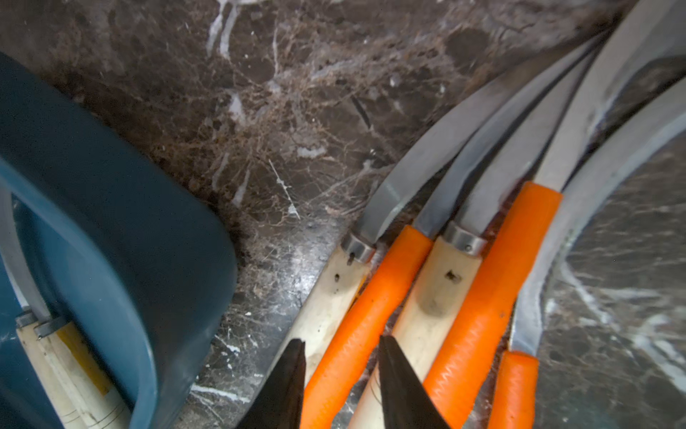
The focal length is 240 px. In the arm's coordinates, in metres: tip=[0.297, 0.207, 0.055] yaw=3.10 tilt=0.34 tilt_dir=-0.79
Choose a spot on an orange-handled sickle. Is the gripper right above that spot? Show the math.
Orange-handled sickle: at (461, 367)
Spot straight below the gripper: (359, 302)
Error right in the image ≈ 0.051 m
Error up in the image ≈ -0.022 m
Image right, in the arm's axes = (cos(yaw), sin(yaw)) = (cos(3.10), sin(3.10)) = (-0.999, 0.042)
Image up, in the arm's axes = (-sin(yaw), cos(yaw)) = (-0.042, -0.999)
Move = error right × image right + error up × image up = 0.051 × (-0.999, 0.042) + (-0.022) × (-0.042, -0.999) = (-0.050, 0.024) m
Target = tip + move = (0.297, 0.207) + (-0.050, 0.024) = (0.247, 0.231) m
Length of the move = √((-0.050)² + 0.024²) = 0.055 m
Lined up (within 0.02 m)? 0.055 ≥ 0.02, so no
